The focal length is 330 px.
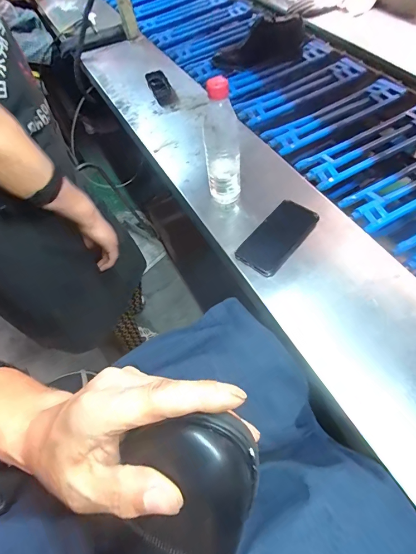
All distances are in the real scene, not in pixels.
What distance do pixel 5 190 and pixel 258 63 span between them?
908 mm

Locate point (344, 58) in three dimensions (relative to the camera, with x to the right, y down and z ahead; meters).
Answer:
(0.420, -0.674, 1.012)

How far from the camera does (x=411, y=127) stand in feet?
2.644

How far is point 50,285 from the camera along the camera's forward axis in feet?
2.126

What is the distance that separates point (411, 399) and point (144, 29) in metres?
1.511

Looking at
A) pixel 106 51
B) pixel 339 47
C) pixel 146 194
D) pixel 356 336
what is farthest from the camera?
pixel 146 194

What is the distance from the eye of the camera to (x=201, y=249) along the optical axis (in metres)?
1.444

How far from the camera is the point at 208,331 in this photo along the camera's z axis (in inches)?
19.32

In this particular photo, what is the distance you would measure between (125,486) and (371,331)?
43.6 centimetres

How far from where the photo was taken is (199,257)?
145.2cm

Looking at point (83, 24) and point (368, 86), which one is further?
point (83, 24)

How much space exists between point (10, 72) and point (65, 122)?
1.264 meters

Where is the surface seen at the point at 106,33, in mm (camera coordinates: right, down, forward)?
(-377, -906, 1223)

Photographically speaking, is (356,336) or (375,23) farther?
(375,23)

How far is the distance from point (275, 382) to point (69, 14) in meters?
2.060

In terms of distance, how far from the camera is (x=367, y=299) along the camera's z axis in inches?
20.66

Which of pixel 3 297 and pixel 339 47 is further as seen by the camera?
pixel 339 47

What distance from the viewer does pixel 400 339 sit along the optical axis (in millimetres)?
482

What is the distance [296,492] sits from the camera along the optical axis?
1.229 feet

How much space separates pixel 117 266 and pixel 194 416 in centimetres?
91.0

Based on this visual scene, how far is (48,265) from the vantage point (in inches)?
24.09

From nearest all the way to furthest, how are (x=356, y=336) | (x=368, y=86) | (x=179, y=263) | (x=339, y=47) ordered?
(x=356, y=336) → (x=368, y=86) → (x=339, y=47) → (x=179, y=263)

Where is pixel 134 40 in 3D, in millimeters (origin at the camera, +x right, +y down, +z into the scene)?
(-262, -841, 1167)
